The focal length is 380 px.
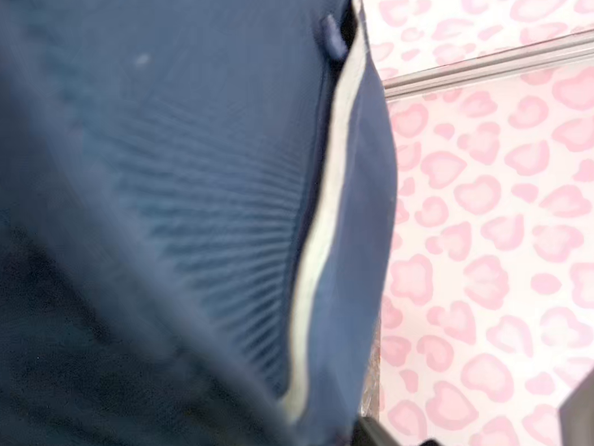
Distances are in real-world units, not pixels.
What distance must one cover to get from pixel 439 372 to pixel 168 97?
0.802m

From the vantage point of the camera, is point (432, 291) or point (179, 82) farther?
point (432, 291)

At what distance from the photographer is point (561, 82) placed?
79.0 centimetres

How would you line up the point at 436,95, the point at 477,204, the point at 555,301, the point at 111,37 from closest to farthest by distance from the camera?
1. the point at 111,37
2. the point at 555,301
3. the point at 477,204
4. the point at 436,95

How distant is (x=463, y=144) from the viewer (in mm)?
828

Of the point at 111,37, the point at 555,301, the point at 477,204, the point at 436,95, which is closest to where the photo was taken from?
the point at 111,37

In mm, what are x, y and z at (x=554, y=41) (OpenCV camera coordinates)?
(431, -294, 774)

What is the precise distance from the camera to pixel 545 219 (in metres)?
0.757

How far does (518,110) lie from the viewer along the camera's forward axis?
80.7cm

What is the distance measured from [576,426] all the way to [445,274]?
694 millimetres

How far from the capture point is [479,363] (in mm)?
743

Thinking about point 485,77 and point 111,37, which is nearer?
point 111,37

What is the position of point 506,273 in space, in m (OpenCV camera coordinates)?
(0.349, 0.083, 0.759)

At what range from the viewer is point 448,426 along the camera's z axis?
2.417ft

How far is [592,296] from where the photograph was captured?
714mm

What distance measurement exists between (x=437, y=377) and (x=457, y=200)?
1.017 feet

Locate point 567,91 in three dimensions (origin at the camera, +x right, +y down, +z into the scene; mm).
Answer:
(455, -215, 784)

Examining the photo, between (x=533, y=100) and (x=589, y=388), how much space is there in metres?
0.795

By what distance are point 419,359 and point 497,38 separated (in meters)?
0.558

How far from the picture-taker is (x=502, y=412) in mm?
717

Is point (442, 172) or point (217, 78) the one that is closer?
point (217, 78)

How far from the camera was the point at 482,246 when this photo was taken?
780mm

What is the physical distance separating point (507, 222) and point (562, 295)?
0.432 ft
